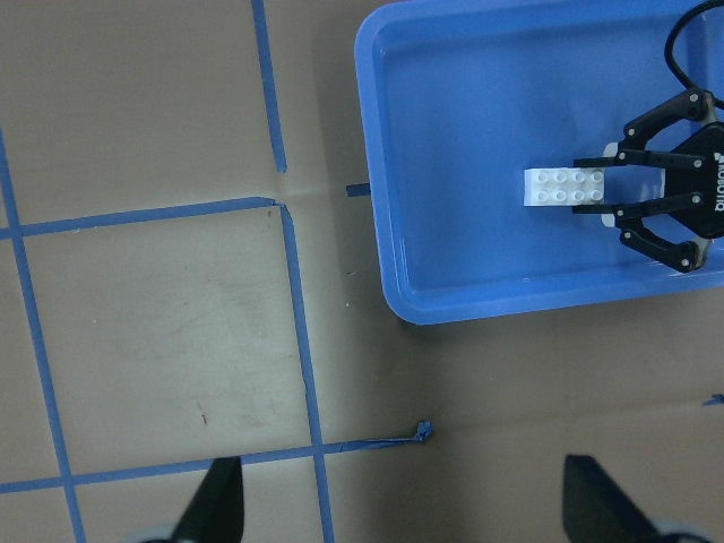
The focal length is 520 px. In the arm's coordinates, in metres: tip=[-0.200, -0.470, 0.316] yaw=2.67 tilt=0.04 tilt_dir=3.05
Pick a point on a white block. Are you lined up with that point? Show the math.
White block: pixel (549, 186)
Spot straight below the gripper: (368, 301)
Gap right in the picture ~ 0.158 m
Gap up in the picture ~ 0.101 m
Picture right, in the arm's axes = (cos(yaw), sin(yaw)) = (cos(2.67), sin(2.67)) = (-0.891, 0.454)
Picture up, in the arm's axes = (-sin(yaw), cos(yaw)) = (-0.454, -0.891)
Move = gap right * picture right + gap up * picture up = 0.158 * (-0.891, 0.454) + 0.101 * (-0.454, -0.891) = (-0.187, -0.018) m
New position = tip + move = (-0.200, -0.470) + (-0.187, -0.018) = (-0.387, -0.488) m
Distance to move = sqrt((-0.187)**2 + (-0.018)**2) = 0.188 m
Lined up (within 0.02 m)? 0.188 >= 0.02, so no
